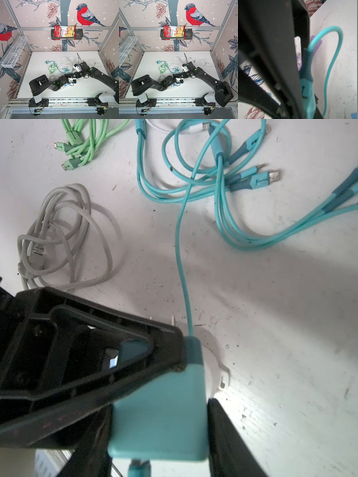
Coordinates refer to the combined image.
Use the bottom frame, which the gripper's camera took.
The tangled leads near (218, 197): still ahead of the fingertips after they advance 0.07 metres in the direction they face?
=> yes
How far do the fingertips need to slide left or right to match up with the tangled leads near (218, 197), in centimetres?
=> For the tangled leads near (218, 197): 5.5 centimetres to the right.
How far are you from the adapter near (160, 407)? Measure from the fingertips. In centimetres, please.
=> Distance is 1.7 centimetres.
